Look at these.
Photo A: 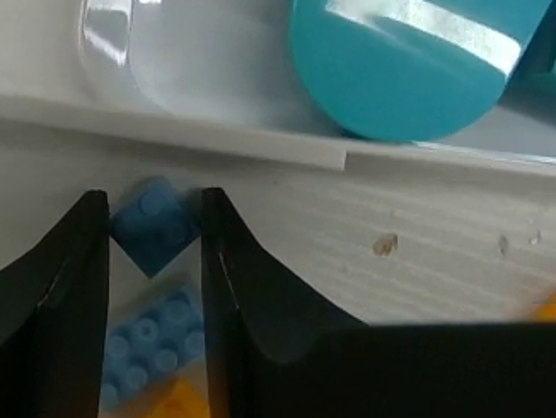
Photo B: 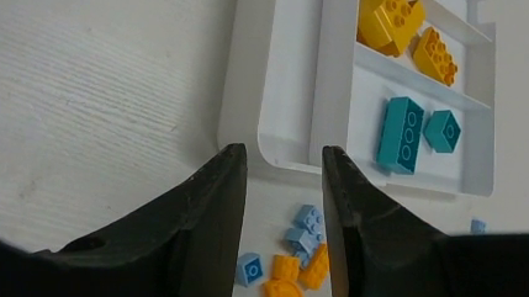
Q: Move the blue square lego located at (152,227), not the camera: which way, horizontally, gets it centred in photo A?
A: right
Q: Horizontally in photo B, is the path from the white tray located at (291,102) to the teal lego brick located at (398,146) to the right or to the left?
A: right
